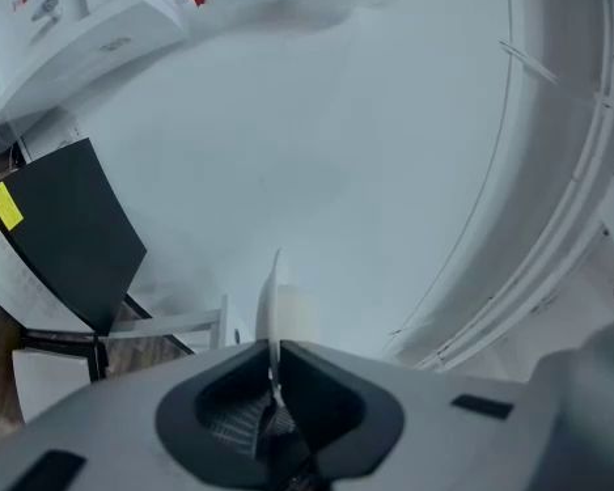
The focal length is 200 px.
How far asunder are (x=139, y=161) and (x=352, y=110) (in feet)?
2.237

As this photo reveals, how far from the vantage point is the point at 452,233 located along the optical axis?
111.5cm

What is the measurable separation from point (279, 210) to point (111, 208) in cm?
54.9

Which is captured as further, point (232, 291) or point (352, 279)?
point (352, 279)

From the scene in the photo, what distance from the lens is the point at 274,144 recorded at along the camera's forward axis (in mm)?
556

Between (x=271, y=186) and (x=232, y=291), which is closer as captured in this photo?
(x=271, y=186)

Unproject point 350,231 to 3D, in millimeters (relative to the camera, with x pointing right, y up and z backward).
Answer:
(192, 64, -879)

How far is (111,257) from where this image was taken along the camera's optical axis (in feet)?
1.240

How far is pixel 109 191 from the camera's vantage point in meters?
0.387

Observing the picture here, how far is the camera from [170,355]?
1045 millimetres

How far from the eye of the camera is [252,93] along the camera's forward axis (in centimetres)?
44.3

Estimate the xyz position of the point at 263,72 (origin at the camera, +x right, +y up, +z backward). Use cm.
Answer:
(-10.0, 46.1, -41.5)

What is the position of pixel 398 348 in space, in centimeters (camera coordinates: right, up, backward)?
(141.9, -155.4, -274.0)

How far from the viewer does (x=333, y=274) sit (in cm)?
105.7

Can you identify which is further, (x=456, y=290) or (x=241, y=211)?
(x=456, y=290)

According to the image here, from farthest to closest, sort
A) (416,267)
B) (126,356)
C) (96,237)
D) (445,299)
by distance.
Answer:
(445,299) > (416,267) > (126,356) > (96,237)

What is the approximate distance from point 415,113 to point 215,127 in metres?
0.666

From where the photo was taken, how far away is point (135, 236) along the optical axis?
49.6 centimetres

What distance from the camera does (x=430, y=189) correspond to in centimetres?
83.5

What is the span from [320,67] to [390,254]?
933 millimetres

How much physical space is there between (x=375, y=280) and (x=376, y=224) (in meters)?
0.462

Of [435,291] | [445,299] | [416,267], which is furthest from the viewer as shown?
[445,299]

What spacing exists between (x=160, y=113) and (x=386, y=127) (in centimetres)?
70.8
